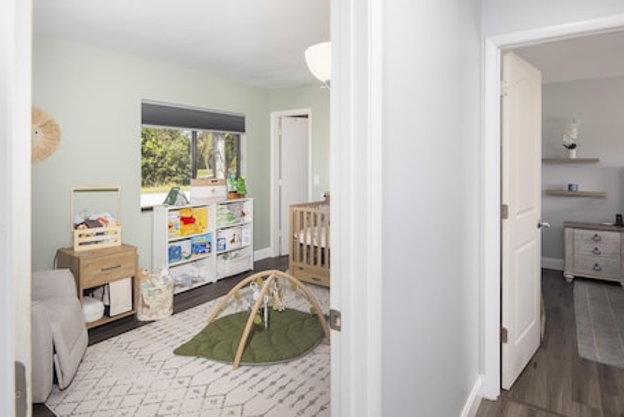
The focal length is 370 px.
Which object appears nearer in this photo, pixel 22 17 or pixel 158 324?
pixel 22 17

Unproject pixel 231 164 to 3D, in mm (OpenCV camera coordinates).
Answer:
(-1134, -634, 5184)

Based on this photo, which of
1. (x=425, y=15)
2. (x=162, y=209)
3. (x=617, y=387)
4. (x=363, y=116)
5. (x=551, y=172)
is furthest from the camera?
(x=551, y=172)

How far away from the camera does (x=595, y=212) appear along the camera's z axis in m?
4.88

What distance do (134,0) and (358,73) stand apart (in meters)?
2.22

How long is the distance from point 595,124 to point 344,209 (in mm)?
5260

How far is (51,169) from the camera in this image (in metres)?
3.25

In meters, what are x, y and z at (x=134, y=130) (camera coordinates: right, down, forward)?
(-1.87, -0.83, 3.85)

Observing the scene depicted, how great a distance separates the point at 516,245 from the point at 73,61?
3.95 metres

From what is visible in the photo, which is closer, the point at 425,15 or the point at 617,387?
the point at 425,15

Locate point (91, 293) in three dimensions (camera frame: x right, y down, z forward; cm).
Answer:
(-202, 77, 343)

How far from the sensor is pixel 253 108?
17.3 feet

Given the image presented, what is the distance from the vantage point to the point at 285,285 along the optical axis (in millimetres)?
4227

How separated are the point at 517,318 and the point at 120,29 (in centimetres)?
370

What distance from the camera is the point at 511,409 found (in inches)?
87.7

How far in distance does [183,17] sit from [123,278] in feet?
7.45

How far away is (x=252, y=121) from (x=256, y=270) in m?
2.09

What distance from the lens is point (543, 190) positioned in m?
5.06

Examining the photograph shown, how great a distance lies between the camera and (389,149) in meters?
1.15

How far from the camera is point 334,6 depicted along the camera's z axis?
1048 mm

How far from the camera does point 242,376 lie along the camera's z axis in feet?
8.38

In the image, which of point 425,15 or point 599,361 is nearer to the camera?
point 425,15

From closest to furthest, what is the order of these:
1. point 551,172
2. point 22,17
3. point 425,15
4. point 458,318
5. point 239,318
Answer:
point 22,17 < point 425,15 < point 458,318 < point 239,318 < point 551,172
